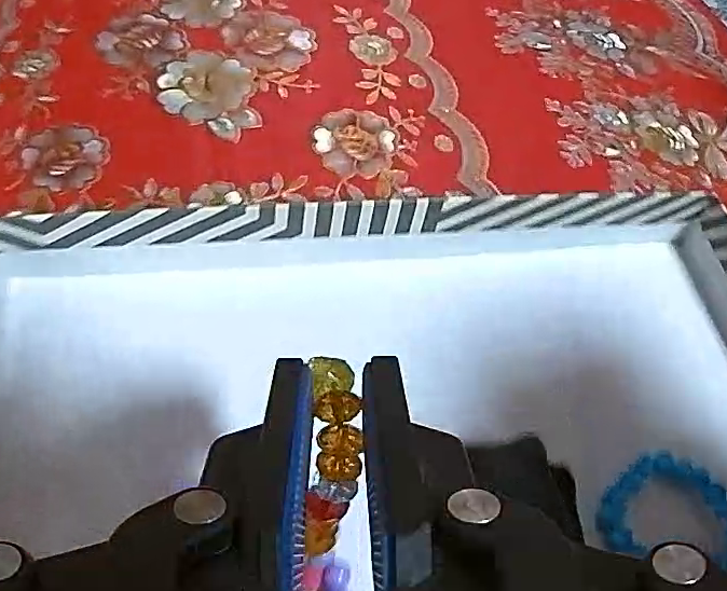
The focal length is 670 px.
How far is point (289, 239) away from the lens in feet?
0.85

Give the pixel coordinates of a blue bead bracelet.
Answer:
(664, 503)

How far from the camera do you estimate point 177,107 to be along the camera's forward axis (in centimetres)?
32.5

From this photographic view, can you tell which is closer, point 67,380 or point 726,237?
point 67,380

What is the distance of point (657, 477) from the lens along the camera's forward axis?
0.24 metres

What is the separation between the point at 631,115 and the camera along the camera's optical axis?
38.3cm

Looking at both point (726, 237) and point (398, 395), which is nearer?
point (398, 395)

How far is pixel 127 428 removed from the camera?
222 millimetres

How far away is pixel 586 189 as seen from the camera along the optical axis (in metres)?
0.34

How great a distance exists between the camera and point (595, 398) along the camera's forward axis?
26.0 centimetres

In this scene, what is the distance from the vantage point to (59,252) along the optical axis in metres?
0.24

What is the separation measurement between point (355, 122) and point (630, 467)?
21.7cm

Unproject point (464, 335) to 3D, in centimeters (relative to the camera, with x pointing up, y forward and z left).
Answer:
(-1.7, 26.7, -4.1)

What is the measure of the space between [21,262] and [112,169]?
7.5 cm

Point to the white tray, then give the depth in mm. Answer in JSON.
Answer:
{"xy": [147, 335], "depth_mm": 244}

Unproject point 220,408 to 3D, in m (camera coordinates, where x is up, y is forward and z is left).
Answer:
(-0.041, 0.233, 0.051)

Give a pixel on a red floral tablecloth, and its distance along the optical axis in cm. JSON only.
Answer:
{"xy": [179, 66], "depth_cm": 34.4}

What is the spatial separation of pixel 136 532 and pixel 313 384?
5.7 cm

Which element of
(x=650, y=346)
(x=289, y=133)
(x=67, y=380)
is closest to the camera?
(x=67, y=380)

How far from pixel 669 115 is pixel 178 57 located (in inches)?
12.22
